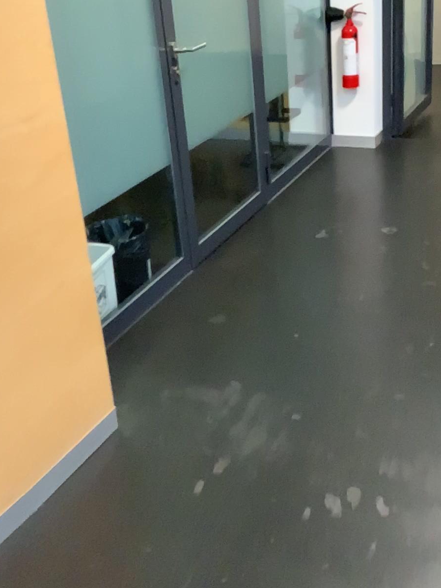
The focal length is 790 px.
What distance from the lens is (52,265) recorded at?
220cm

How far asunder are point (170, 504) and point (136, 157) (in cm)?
149

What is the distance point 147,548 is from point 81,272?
799mm

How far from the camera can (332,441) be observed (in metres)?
2.42

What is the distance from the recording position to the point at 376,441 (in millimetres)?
2397

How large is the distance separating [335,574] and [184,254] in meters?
1.89

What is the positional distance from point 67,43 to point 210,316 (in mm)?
1196

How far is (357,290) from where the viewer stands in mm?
3310

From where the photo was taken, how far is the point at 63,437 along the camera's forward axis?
2.37 meters

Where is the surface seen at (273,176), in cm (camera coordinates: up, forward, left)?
(68, 455, -31)

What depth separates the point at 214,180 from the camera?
160 inches

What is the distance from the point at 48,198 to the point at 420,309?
162 cm

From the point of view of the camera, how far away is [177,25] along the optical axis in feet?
10.8

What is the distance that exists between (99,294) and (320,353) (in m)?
0.93

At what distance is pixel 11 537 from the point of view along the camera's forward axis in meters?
2.15

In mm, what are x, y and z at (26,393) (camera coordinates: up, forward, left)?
(-266, 2170, 519)

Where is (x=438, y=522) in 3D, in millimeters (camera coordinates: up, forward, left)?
(-595, 2062, -569)

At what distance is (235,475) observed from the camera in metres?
2.32
